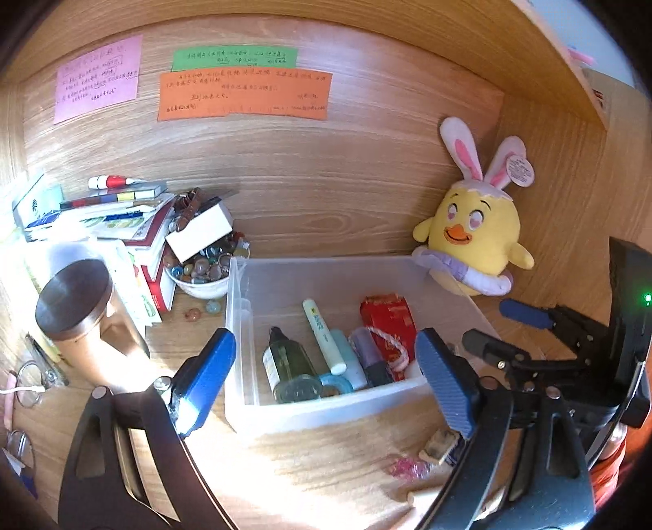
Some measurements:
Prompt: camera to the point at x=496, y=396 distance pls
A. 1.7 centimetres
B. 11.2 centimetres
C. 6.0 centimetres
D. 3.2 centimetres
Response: C

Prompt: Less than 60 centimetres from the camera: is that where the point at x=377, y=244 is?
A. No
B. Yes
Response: B

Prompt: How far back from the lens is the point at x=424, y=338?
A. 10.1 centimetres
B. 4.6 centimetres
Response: A

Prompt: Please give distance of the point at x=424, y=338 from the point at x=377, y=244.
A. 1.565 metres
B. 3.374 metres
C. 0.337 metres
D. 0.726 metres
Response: C

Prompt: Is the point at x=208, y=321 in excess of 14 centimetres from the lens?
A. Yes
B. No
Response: A

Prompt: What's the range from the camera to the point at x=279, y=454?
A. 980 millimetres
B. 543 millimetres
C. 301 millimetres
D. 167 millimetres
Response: D

